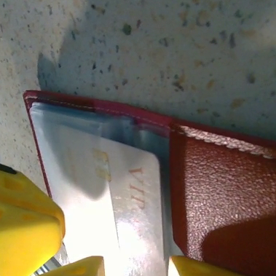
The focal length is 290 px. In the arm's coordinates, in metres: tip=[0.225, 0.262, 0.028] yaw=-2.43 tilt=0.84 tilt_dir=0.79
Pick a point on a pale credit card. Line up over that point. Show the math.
Pale credit card: pixel (117, 197)
Spot straight below the gripper: (158, 253)
Offset right in the image: about -0.020 m
Offset up in the image: about 0.013 m
Image right, in the arm's axes = (cos(yaw), sin(yaw)) = (cos(-2.43), sin(-2.43)) = (-0.757, -0.653)
Image up, in the arm's axes = (-sin(yaw), cos(yaw)) = (0.653, -0.757)
Move = offset right * image right + offset up * image up = -0.020 * (-0.757, -0.653) + 0.013 * (0.653, -0.757) = (0.024, 0.003) m
New position = tip + move = (0.225, 0.262) + (0.024, 0.003) = (0.249, 0.265) m
Distance to move = sqrt(0.024^2 + 0.003^2) = 0.024 m
Lined up already (within 0.02 m)? 0.024 >= 0.02, so no
